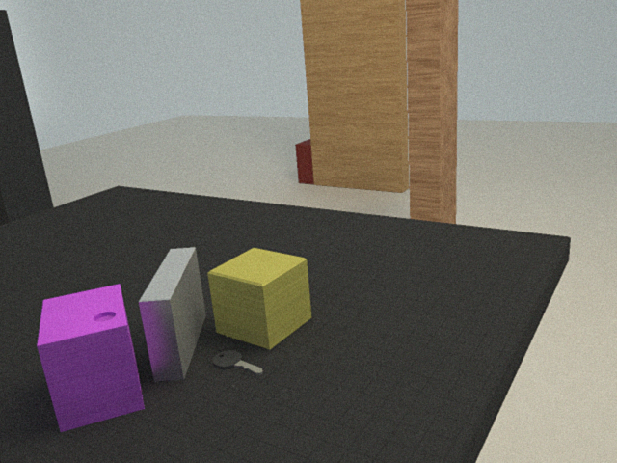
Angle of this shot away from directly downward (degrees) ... 70
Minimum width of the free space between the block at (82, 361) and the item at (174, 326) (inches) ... 0.4
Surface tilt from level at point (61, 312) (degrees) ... 0
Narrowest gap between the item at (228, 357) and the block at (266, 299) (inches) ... 0.6
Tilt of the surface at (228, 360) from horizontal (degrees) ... 0
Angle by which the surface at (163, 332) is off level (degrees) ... 90
